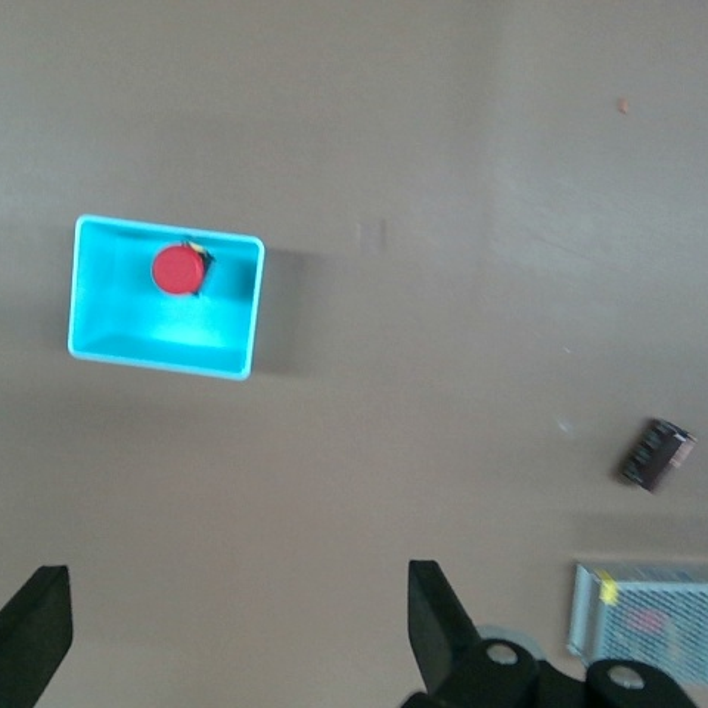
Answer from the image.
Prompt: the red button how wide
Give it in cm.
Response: 3.8 cm

